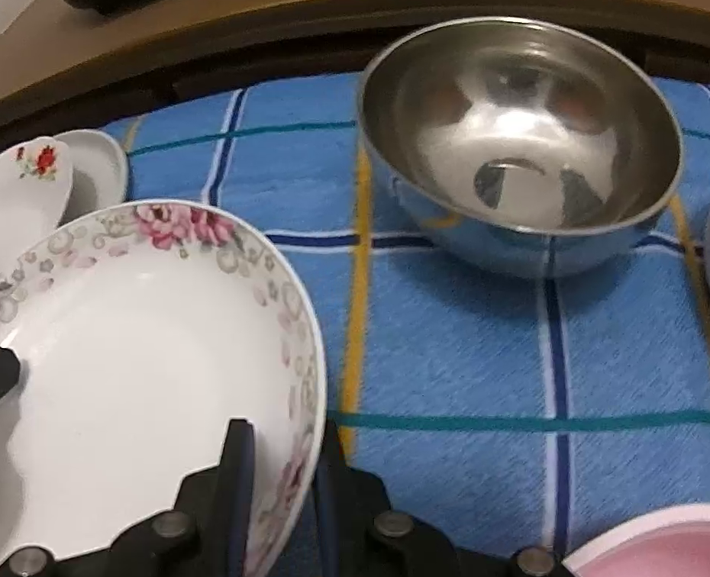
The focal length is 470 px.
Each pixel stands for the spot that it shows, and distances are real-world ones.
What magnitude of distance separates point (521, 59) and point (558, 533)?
19.0 cm

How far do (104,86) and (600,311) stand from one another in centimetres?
36.8

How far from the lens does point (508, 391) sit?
165mm

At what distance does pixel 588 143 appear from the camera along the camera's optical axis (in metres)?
0.17

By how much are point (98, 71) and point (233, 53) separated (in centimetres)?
10.8

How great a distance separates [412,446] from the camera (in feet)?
0.53

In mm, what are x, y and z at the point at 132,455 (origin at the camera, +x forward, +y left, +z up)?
(134, 72, -55)

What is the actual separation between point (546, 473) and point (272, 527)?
10.0 centimetres

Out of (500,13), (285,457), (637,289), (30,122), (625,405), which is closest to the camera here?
(285,457)

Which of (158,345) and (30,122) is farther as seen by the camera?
(30,122)

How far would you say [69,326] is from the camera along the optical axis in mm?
169

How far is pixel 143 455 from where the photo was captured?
134 millimetres

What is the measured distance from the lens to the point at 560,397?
0.523 ft

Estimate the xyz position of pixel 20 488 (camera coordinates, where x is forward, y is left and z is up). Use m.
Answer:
(0.127, 0.120, -0.073)

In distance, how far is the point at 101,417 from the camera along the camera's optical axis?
14.4 cm

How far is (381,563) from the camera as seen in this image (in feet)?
0.23

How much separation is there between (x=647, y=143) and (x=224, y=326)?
6.97 inches

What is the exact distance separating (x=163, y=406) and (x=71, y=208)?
18.9 cm

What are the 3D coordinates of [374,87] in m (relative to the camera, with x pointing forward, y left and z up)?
(0.177, -0.010, 0.081)

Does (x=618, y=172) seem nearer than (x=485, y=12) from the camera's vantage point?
Yes

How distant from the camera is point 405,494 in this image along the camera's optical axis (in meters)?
0.15

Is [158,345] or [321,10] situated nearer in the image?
[158,345]

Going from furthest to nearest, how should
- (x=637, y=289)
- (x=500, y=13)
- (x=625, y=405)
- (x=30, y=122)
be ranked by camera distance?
(x=30, y=122) > (x=500, y=13) > (x=637, y=289) > (x=625, y=405)
